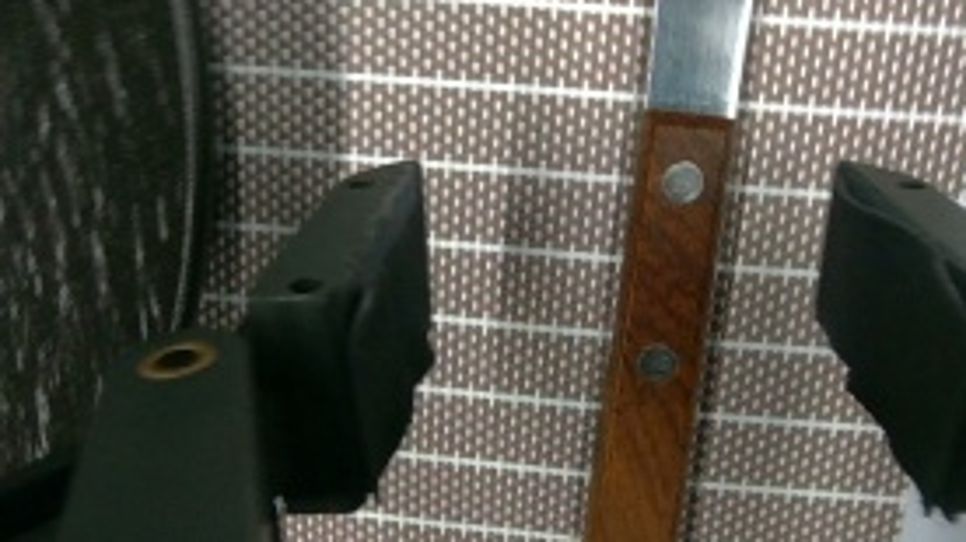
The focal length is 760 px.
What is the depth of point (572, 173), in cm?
12.1
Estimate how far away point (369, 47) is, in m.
0.118
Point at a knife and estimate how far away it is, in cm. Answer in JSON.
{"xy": [628, 498], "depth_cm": 12.6}
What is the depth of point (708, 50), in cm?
11.3
